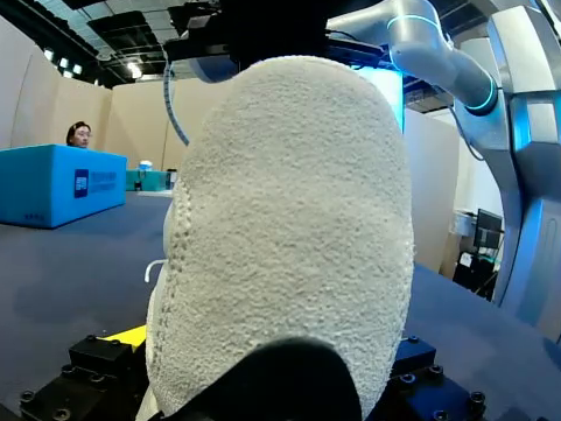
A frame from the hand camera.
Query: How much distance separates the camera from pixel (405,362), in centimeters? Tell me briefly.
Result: The distance between the lens and pixel (405,362) is 6 cm.
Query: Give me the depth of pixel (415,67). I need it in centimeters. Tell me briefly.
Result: The distance from the camera to pixel (415,67) is 37 cm.
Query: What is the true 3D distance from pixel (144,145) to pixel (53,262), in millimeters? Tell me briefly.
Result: Straight-line distance, pixel (144,145) to pixel (53,262): 2471 mm.
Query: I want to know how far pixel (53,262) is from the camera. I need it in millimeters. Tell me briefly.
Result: Looking through the camera, pixel (53,262) is about 173 mm away.
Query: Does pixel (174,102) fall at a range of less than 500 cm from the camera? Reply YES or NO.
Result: YES
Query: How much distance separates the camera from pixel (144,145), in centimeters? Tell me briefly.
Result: Looking through the camera, pixel (144,145) is about 222 cm away.
